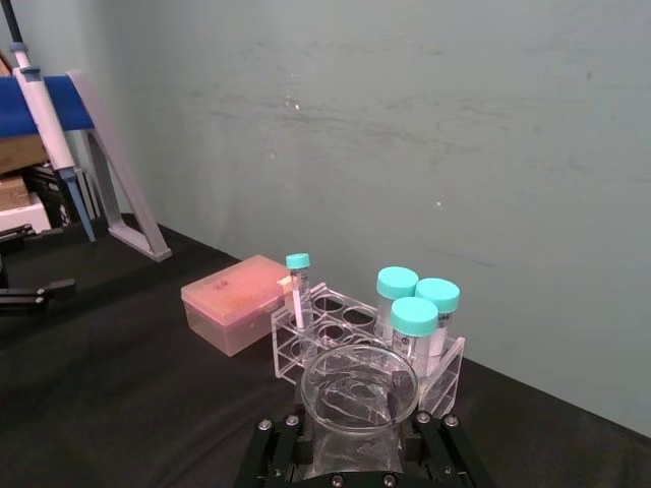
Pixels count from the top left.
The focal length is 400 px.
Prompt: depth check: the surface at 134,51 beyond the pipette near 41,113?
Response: yep

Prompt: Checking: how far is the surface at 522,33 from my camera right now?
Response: Relative to the camera, the surface at 522,33 sits at a depth of 52.9 centimeters.

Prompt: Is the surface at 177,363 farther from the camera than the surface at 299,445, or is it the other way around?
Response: As for the surface at 177,363 and the surface at 299,445, the farther away is the surface at 177,363.

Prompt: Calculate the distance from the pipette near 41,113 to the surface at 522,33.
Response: The actual distance between the pipette near 41,113 and the surface at 522,33 is close to 61.8 centimeters.

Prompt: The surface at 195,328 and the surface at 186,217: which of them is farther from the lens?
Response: Between the surface at 195,328 and the surface at 186,217, the greater distance from the camera belongs to the surface at 186,217.

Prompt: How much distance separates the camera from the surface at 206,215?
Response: The surface at 206,215 is at a depth of 117.9 centimeters.

